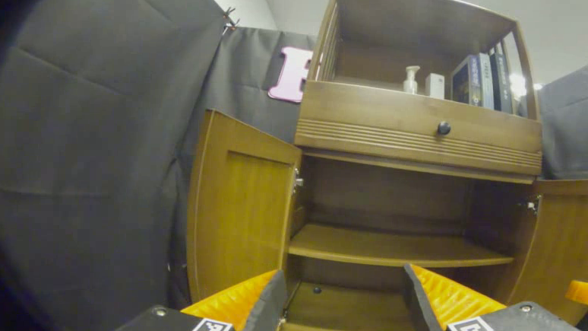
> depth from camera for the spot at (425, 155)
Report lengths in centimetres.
9.0
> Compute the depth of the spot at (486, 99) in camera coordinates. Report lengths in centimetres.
10.5
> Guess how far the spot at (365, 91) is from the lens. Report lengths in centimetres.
9.8
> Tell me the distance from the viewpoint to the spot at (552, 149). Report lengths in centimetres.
16.1
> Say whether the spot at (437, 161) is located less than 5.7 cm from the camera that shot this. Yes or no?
No
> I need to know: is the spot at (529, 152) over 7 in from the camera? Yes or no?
No
